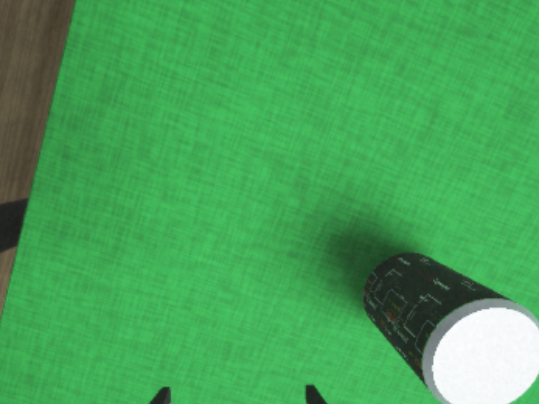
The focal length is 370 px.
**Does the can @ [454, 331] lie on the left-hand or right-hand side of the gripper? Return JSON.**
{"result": "right"}

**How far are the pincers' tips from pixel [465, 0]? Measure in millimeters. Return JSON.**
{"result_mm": 312}

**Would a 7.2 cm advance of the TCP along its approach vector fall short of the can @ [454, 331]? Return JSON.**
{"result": false}

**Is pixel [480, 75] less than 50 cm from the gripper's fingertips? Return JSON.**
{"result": true}

